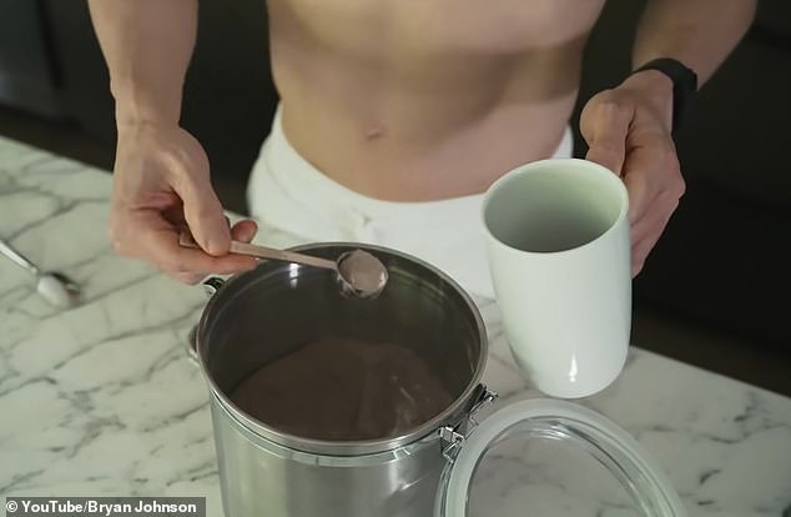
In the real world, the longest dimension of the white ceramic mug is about 0.14 m.
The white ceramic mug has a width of 0.08 m.
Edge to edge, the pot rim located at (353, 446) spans 0.16 m.
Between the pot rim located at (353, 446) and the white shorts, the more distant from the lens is the white shorts.
